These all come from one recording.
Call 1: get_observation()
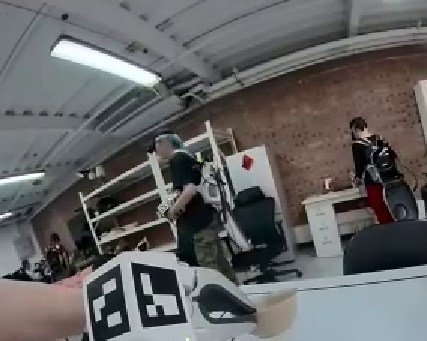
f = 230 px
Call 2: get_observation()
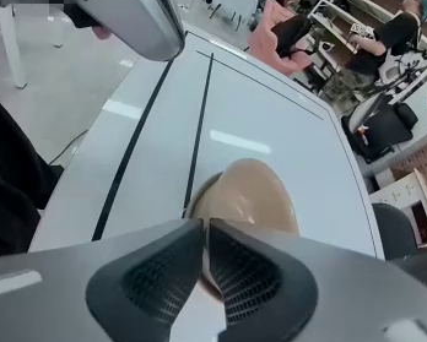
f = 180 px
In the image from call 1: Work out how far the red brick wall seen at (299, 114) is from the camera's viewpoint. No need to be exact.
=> 317cm
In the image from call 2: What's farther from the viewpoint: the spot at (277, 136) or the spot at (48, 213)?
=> The spot at (277, 136)
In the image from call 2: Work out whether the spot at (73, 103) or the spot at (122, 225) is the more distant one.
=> The spot at (73, 103)
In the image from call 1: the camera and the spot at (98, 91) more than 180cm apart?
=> Yes
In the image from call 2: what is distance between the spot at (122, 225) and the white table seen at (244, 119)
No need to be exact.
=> 24cm
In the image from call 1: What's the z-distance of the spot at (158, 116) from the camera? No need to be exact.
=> 394cm
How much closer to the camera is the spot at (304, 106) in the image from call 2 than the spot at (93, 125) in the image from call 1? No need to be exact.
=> 323cm
